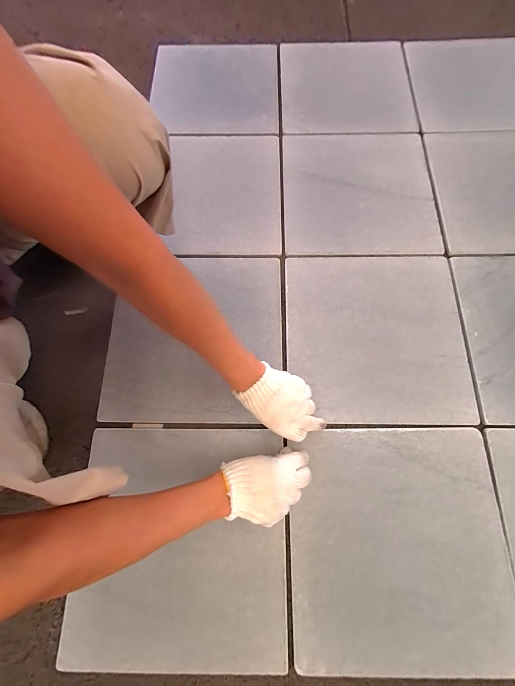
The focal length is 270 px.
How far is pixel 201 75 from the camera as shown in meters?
0.67

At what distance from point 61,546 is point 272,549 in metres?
0.29

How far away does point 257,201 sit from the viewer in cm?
56.3

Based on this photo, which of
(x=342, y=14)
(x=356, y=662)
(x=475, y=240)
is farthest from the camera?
(x=342, y=14)

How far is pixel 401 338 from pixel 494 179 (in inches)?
16.33

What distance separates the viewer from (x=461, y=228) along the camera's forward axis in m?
0.52

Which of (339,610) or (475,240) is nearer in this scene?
(339,610)

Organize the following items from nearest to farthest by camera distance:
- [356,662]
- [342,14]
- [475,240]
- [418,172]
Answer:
[356,662], [475,240], [418,172], [342,14]

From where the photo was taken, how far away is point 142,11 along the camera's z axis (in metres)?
0.76

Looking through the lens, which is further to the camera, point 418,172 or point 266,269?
point 418,172

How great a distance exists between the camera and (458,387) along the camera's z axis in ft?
1.45

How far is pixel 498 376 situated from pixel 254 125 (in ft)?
2.31

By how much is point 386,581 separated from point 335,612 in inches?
3.21

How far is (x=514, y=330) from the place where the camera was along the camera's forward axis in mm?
475

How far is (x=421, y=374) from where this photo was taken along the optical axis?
0.45 metres

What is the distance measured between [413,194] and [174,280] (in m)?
0.56

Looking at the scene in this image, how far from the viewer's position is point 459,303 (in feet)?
1.57

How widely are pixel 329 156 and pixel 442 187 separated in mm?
241

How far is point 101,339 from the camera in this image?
1.647 ft

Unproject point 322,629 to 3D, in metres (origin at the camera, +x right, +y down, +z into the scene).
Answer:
(0.087, 0.385, 0.364)

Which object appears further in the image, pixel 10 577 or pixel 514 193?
pixel 514 193

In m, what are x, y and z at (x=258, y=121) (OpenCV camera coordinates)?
(0.001, -0.504, 0.617)

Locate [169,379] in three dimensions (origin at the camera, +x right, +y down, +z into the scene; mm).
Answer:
(-149, 61, 458)
